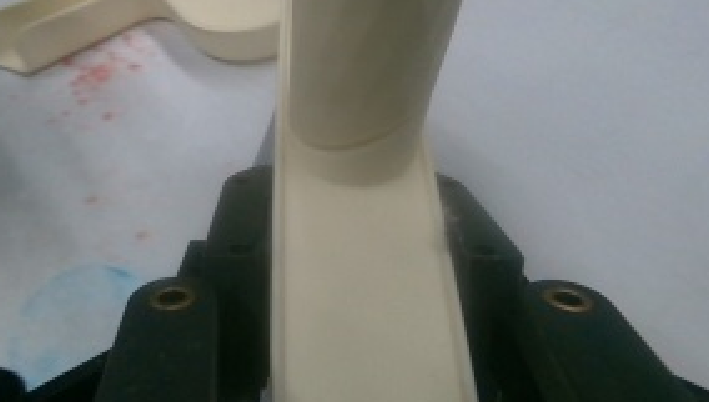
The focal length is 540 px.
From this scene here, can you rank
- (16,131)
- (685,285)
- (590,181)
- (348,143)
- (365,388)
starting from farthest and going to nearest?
1. (16,131)
2. (590,181)
3. (685,285)
4. (348,143)
5. (365,388)

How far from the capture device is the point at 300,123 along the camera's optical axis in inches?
3.74

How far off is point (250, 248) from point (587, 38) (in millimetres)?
204

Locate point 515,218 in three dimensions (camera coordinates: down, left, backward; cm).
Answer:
(0.6, -5.2, -18.3)

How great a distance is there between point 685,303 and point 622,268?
1.8 centimetres

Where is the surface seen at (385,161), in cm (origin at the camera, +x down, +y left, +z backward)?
(-0.7, -0.5, -9.6)

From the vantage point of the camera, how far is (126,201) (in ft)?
0.637

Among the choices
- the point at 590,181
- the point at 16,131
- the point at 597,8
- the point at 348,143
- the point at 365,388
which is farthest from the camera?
the point at 597,8

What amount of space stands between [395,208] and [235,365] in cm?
3.6

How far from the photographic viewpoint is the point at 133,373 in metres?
0.056

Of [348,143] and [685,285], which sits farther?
[685,285]

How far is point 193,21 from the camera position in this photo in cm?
22.9

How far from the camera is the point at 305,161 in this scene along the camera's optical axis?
9.6 cm

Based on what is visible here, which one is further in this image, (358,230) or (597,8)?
(597,8)

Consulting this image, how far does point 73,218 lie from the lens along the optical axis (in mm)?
191

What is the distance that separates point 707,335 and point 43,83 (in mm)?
269

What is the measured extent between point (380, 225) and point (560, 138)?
13.5 cm

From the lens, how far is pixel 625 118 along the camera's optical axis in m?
0.207

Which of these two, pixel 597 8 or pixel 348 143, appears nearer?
pixel 348 143

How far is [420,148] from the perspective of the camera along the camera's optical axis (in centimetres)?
10.1

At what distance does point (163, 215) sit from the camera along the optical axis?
7.45 inches

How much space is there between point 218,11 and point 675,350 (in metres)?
0.230

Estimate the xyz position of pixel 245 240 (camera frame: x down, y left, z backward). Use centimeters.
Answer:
(0.6, 1.7, -8.3)
